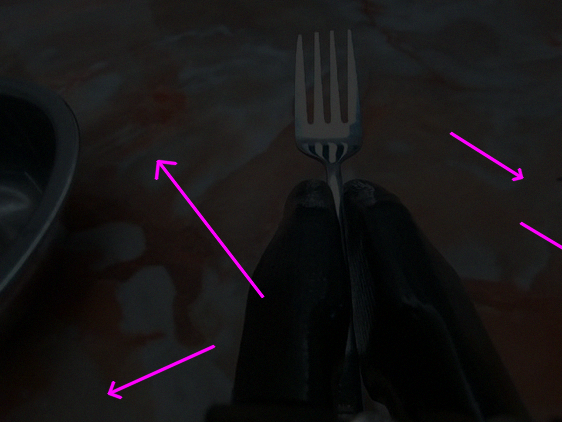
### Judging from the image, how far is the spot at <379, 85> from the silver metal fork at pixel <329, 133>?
11.1 centimeters.

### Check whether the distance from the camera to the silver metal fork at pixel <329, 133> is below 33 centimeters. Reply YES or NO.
YES.

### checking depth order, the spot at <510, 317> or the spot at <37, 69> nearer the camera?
The spot at <510, 317>.

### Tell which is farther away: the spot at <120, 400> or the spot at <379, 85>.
The spot at <379, 85>.

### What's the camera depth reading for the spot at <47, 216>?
10.5 centimeters.

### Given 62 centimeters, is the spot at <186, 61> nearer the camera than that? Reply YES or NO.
YES.

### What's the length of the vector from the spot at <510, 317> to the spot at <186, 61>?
24.7 centimeters.

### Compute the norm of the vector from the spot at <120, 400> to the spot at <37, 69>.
26.1 centimeters.

